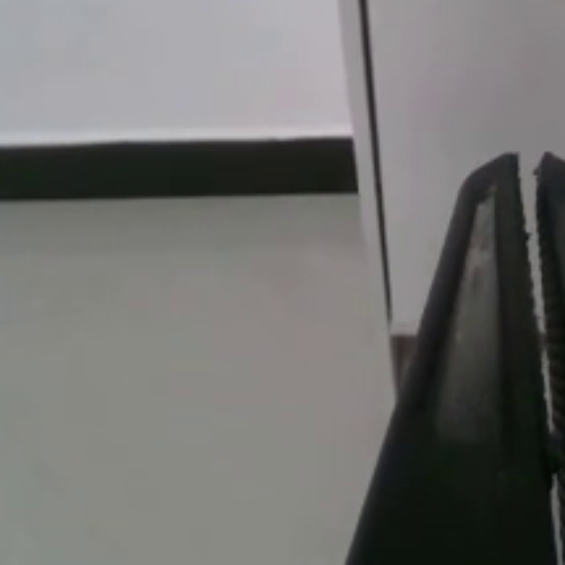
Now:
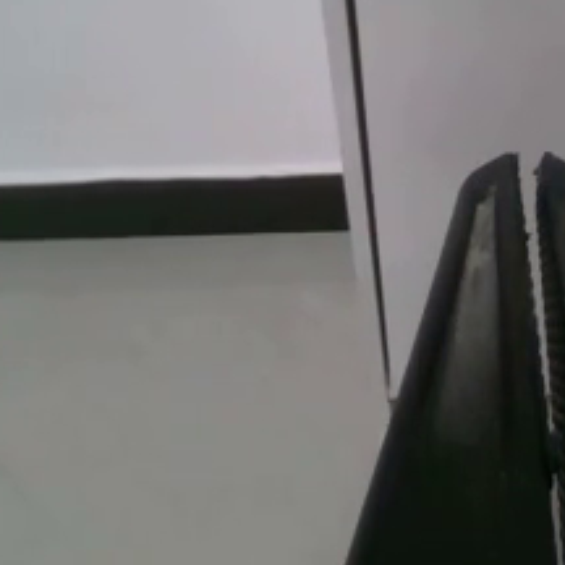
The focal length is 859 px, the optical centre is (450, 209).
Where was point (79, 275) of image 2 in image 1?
[94, 235]
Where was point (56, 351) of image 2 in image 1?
[73, 305]
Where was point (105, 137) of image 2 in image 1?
[121, 100]
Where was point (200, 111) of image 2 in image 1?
[211, 74]
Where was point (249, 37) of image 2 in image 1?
[259, 2]
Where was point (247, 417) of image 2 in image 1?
[256, 365]
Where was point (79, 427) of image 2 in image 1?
[96, 375]
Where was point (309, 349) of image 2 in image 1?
[315, 302]
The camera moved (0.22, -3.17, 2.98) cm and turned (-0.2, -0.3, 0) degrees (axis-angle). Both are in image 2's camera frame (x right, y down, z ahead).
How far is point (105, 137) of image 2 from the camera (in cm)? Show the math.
Match in image 1: (121, 100)
Lens distortion: small
With the camera's turn undone = (121, 100) rotated by (0.2, 0.3, 0) degrees = (126, 97)
Parallax in y = 97 - 137 = -40 px
Pixels from centre = 97 - 209 = -112 px
Depth = (focal length · move down - pixels from centre · move ahead) / parallax = (859 · (-3.17) - (-112) · 2.98) / (-40) = (-2723.03 - (-333.76)) / (-40) = -2389.27 / (-40) = 59.7 cm
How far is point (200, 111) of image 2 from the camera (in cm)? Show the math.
Match in image 1: (211, 74)
Lens distortion: small
With the camera's turn undone = (211, 74) rotated by (0.2, 0.3, 0) degrees = (216, 71)
Parallax in y = 71 - 111 = -40 px
Pixels from centre = 71 - 209 = -138 px
Depth = (focal length · move down - pixels from centre · move ahead) / parallax = (859 · (-3.17) - (-138) · 2.98) / (-40) = (-2723.03 - (-411.24)) / (-40) = -2311.79 / (-40) = 57.8 cm
